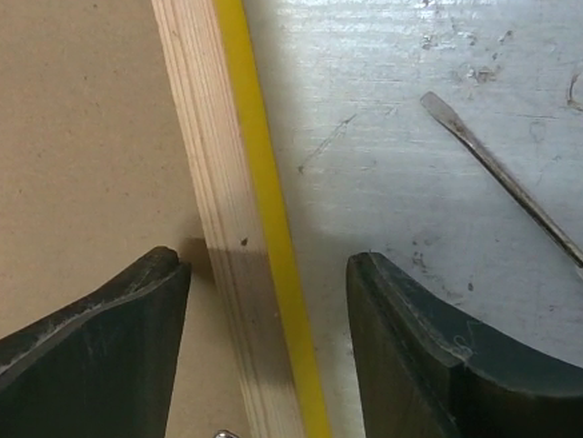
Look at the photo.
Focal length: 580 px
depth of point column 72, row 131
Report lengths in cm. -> 15.7 cm from the camera.
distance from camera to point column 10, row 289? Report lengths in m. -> 0.178 m or so.
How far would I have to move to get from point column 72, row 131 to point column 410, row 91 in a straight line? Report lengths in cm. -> Close to 9.1 cm.
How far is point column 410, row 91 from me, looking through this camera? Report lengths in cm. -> Roughly 13.5 cm.
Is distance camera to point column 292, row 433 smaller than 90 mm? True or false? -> False.
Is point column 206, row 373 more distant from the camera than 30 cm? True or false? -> False.
